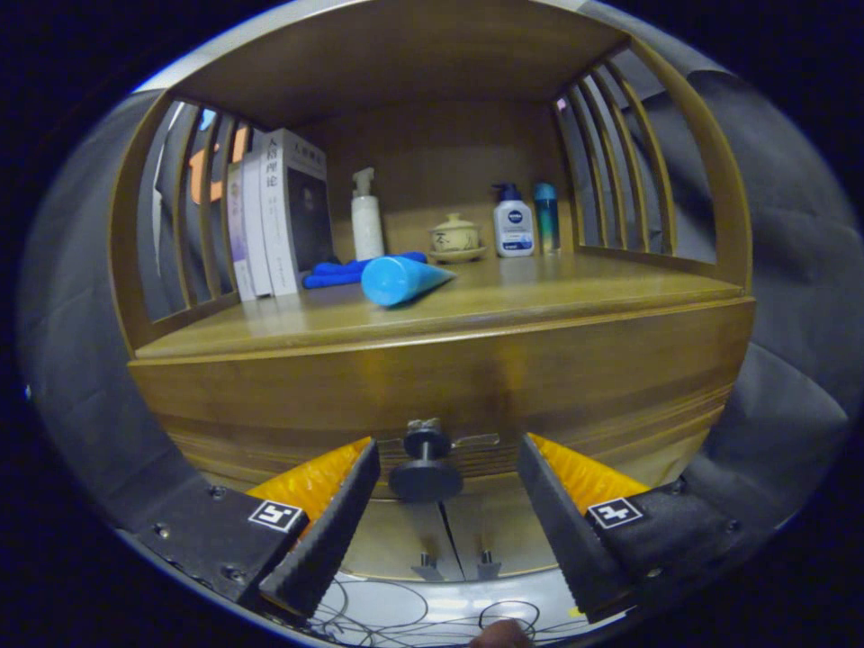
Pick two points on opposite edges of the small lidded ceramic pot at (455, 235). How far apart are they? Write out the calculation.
Actual size ≈ 7.1 cm
Edges: (430, 238), (481, 238)
Size in the image = 481 - 430 = 51 px
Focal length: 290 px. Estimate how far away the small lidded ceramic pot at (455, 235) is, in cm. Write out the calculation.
Depth = focal length × actual size / size in the image = 290 × 7.1 / 51 = 40.4 cm
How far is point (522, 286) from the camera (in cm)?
19.2
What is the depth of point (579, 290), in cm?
16.4
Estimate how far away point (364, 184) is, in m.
0.382
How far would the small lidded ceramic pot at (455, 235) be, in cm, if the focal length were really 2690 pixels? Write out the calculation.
Depth = focal length × actual size / size in the image = 2690 × 7.1 / 51 = 374.5 cm
